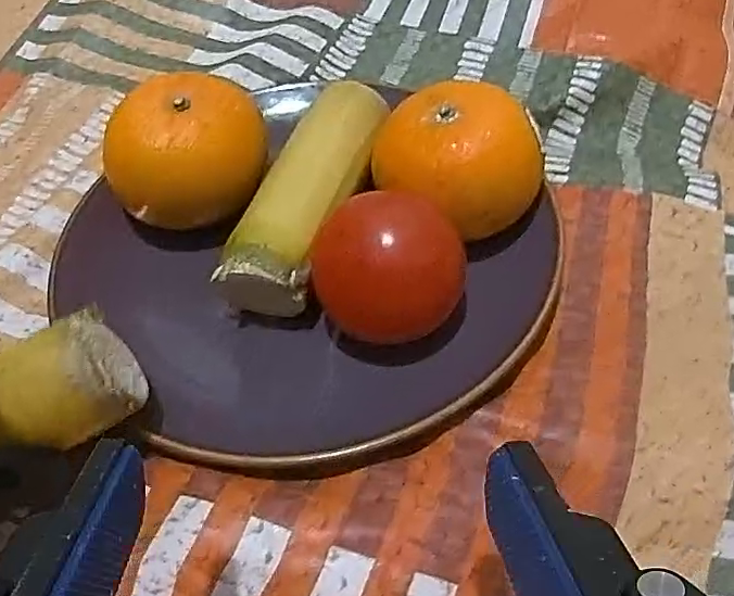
Prompt: closer to camera: point x=552, y=369 or point x=110, y=368?
A: point x=552, y=369 B: point x=110, y=368
Response: B: point x=110, y=368

Prompt: point x=728, y=341 further than 35 cm from cam
A: Yes B: No
Response: B: No

Prompt: Which of these two is further from the camera: point x=203, y=579, point x=270, y=189?
A: point x=270, y=189 B: point x=203, y=579
Response: A: point x=270, y=189

Prompt: Where along the depth axis is point x=187, y=197, counting from the camera?
A: 42 cm B: 123 cm C: 72 cm D: 24 cm
Response: D: 24 cm

Prompt: What is the true 3D distance from point x=552, y=369 to point x=270, y=189?
A: 12 cm B: 6 cm C: 3 cm D: 24 cm
Response: A: 12 cm

